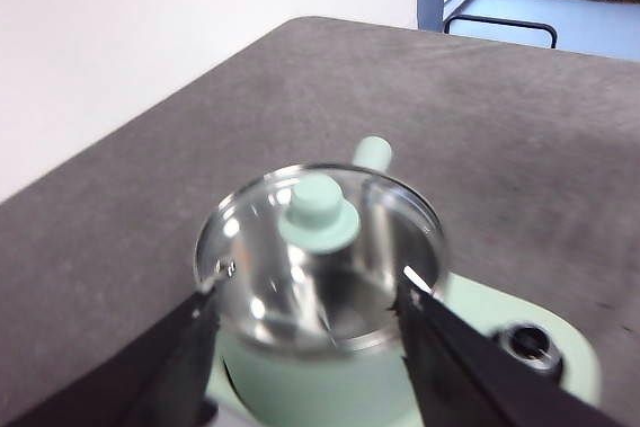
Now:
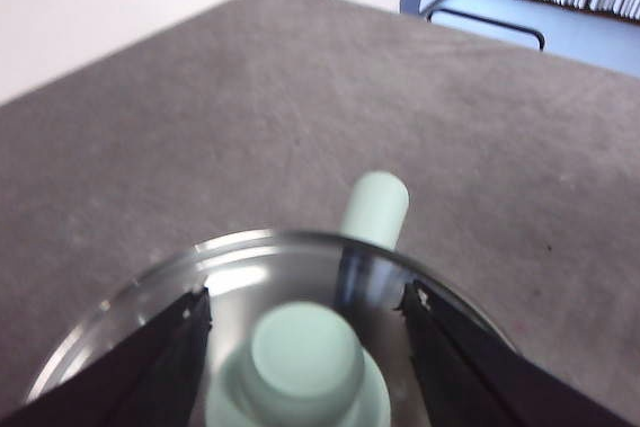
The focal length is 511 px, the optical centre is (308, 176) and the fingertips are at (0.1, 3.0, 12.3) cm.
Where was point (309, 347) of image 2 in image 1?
[320, 190]
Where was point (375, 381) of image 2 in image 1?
[352, 209]
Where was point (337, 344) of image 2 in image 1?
[332, 189]
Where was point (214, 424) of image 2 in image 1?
[283, 230]
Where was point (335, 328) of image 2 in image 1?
[330, 183]
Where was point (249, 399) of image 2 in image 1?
[296, 214]
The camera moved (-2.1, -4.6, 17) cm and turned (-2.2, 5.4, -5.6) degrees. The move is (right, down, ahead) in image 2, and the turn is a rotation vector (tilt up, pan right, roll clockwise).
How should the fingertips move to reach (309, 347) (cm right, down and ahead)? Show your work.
Same point in image 1: (320, 190)
Lens distortion: small
With the camera's turn undone = (320, 190) rotated by (2.2, -5.4, 5.6) degrees = (271, 169)
Disparity in y = 169 - 347 = -178 px
Pixels from centre = 169 - 176 = -7 px
Depth = (focal length * move down - pixels from centre * move ahead) / disparity = (511 * (-4.6) - (-7) * 17) / (-178) = (-2350.6 - (-119)) / (-178) = -2231.6 / (-178) = 12.5 cm
Right of the camera = (x - centre x) * depth / focal length = (309 - 308) * 12.5 / 511 = 0.0 cm
Down from the camera = (y - centre y) * depth / focal length = (347 - 176) * 12.5 / 511 = 4.2 cm
Offset = (right, down, depth) - fingertips = (0.0, 4.2, 12.5) - (0.1, 3.0, 12.3) = (-0.1, 1.2, 0.2) cm
Between the fingers? maybe
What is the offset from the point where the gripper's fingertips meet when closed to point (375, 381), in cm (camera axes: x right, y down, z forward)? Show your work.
Same point in image 1: (352, 209)
Lens distortion: small
With the camera's turn undone = (352, 209) rotated by (2.2, -5.4, 5.6) degrees = (301, 191)
Disparity in y = 191 - 381 = -190 px
Pixels from centre = 191 - 176 = 15 px
Depth = (focal length * move down - pixels from centre * move ahead) / disparity = (511 * (-4.6) - 15 * 17) / (-190) = (-2350.6 - 255) / (-190) = -2605.6 / (-190) = 13.7 cm
Right of the camera = (x - centre x) * depth / focal length = (375 - 308) * 13.7 / 511 = 1.8 cm
Down from the camera = (y - centre y) * depth / focal length = (381 - 176) * 13.7 / 511 = 5.5 cm
Offset = (right, down, depth) - fingertips = (1.8, 5.5, 13.7) - (0.1, 3.0, 12.3) = (1.7, 2.5, 1.4) cm
Between the fingers? no
